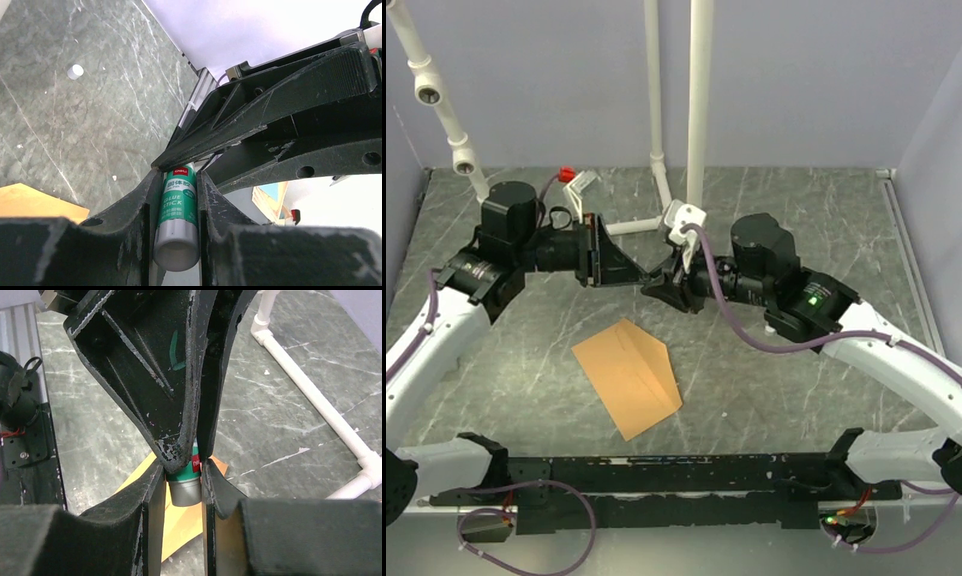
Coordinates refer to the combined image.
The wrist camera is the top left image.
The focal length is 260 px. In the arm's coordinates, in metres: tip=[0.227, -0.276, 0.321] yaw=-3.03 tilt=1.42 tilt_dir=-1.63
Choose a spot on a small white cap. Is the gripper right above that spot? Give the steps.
Small white cap: at (74, 71)
Spot straight below the gripper: (11, 223)
Error right in the image ≈ 0.018 m
Error up in the image ≈ 0.253 m
Image right, in the arm's axes = (cos(yaw), sin(yaw)) = (cos(-3.03), sin(-3.03)) = (-0.994, -0.111)
Image up, in the arm's axes = (-sin(yaw), cos(yaw)) = (0.111, -0.994)
Move = error right * image right + error up * image up = 0.018 * (-0.994, -0.111) + 0.253 * (0.111, -0.994) = (0.010, -0.253) m
New position = tip + move = (0.227, -0.276) + (0.010, -0.253) = (0.237, -0.529) m
Length of the move = sqrt(0.010^2 + (-0.253)^2) = 0.253 m
Lined up (within 0.02 m)? 0.253 >= 0.02, so no
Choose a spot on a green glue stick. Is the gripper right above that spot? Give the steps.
Green glue stick: at (178, 206)
Spot straight below the gripper: (11, 223)
Error right in the image ≈ -0.020 m (as if seen from straight overhead; perspective puts the point's pixel right of the landing spot)
Error up in the image ≈ -0.024 m (as if seen from straight overhead; perspective puts the point's pixel above the landing spot)
Image right, in the arm's axes = (cos(yaw), sin(yaw)) = (cos(-3.03), sin(-3.03)) = (-0.994, -0.111)
Image up, in the arm's axes = (-sin(yaw), cos(yaw)) = (0.111, -0.994)
Move = error right * image right + error up * image up = -0.020 * (-0.994, -0.111) + (-0.024) * (0.111, -0.994) = (0.017, 0.026) m
New position = tip + move = (0.227, -0.276) + (0.017, 0.026) = (0.244, -0.250) m
Length of the move = sqrt(0.017^2 + 0.026^2) = 0.031 m
Lined up (within 0.02 m)? 0.031 >= 0.02, so no
